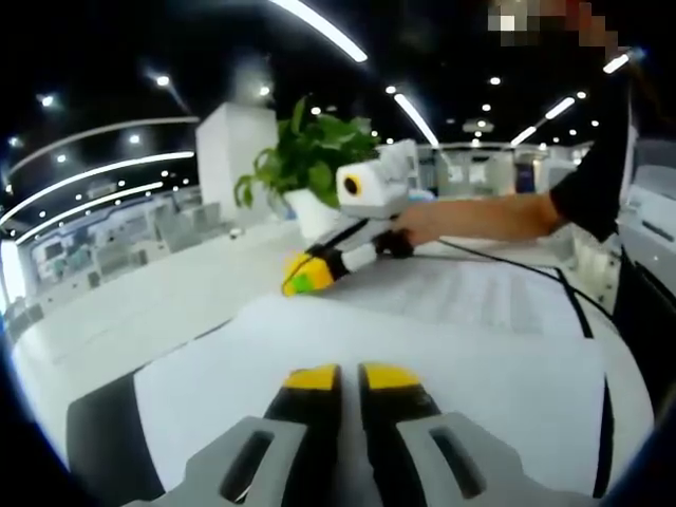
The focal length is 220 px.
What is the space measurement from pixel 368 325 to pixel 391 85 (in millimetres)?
3979

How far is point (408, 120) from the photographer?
4.059 meters

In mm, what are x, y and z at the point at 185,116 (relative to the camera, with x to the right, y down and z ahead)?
(-2623, -2310, 2370)

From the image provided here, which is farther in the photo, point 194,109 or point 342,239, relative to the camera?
point 194,109

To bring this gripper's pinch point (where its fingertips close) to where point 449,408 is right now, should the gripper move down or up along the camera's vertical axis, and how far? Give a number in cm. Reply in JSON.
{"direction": "down", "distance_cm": 2.6}

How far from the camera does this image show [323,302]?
224 millimetres

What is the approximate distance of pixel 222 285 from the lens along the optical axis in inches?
12.26

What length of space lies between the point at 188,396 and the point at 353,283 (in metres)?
0.209

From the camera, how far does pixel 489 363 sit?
0.358ft

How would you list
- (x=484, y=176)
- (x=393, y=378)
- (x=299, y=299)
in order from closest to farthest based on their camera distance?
(x=393, y=378) < (x=299, y=299) < (x=484, y=176)

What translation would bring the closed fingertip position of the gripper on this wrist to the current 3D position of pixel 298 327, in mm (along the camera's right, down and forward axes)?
(-39, 9, 60)

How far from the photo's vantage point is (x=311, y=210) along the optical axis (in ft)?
1.791

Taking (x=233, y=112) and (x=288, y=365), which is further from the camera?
(x=233, y=112)

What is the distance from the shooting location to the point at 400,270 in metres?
0.283

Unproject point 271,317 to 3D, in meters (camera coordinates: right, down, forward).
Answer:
(-0.073, 0.057, 0.207)

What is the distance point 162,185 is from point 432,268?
5.811 m

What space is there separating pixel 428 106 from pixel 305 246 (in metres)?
4.363

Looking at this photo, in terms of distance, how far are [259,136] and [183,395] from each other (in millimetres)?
3747

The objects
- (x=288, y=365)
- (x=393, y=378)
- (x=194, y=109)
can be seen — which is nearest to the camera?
(x=393, y=378)

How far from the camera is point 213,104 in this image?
7.934 ft

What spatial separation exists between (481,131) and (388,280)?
5.545 meters

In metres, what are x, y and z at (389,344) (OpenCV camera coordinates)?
(0.030, 0.060, 0.149)

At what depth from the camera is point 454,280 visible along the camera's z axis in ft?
0.761

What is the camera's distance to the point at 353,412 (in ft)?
0.322

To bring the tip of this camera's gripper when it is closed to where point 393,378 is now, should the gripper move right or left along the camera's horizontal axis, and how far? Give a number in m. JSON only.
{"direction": "right", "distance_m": 0.024}

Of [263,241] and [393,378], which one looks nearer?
[393,378]

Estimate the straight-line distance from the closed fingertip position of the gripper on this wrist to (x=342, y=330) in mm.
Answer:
52
